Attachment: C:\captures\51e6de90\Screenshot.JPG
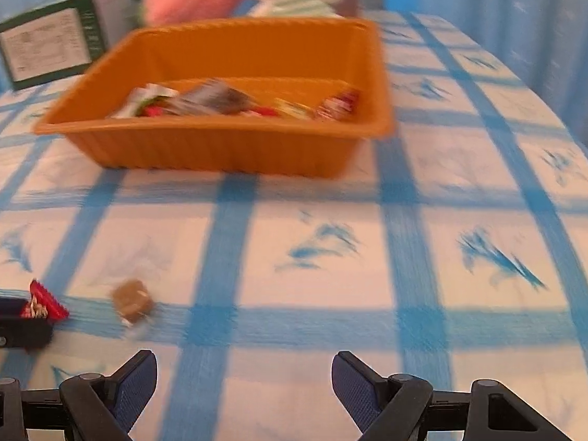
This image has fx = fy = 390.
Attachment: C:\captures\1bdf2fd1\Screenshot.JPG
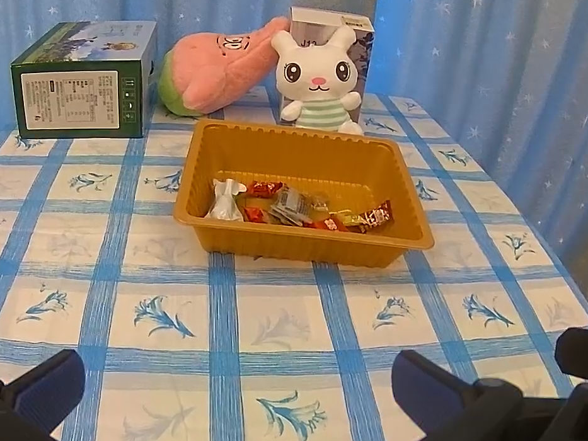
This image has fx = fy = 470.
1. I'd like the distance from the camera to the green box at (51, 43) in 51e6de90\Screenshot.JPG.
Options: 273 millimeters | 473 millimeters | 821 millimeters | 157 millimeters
473 millimeters
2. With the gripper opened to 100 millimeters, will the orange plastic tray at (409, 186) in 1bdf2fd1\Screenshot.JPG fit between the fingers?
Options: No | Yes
No
